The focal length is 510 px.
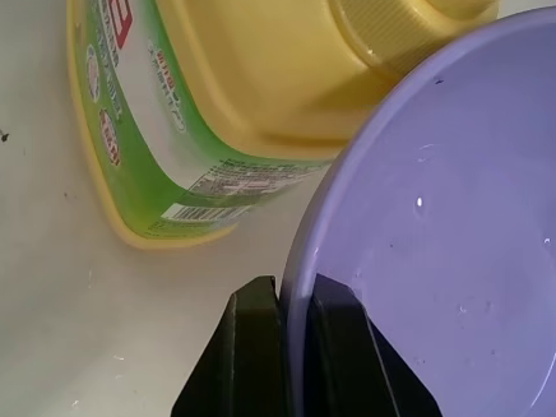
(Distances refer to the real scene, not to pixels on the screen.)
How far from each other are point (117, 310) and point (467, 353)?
0.161 metres

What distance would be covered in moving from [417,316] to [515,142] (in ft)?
0.165

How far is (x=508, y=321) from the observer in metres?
0.140

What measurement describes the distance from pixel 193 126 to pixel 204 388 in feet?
0.246

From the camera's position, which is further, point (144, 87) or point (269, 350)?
point (144, 87)

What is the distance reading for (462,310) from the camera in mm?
136

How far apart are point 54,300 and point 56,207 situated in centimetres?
4.4

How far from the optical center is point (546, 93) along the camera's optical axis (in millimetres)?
119

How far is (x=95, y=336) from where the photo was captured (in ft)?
0.741

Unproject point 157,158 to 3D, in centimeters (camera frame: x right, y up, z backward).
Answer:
(-3.6, 1.5, -15.1)

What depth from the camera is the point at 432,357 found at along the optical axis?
0.430ft

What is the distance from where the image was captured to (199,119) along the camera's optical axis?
121 mm

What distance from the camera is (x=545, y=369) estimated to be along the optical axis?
0.144m

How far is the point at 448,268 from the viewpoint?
133mm

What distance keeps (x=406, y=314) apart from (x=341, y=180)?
5.9 cm

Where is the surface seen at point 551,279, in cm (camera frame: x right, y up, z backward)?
(7.8, -2.0, -14.4)

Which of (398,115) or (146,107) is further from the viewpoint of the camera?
(146,107)

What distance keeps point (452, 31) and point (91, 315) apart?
0.641 ft

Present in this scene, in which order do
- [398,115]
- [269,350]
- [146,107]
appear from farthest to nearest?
[146,107] → [398,115] → [269,350]

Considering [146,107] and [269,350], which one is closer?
[269,350]

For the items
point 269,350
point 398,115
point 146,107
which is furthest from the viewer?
point 146,107

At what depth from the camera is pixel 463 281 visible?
13.5 cm

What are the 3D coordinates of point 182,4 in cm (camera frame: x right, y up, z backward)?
(-2.1, 4.5, -11.4)
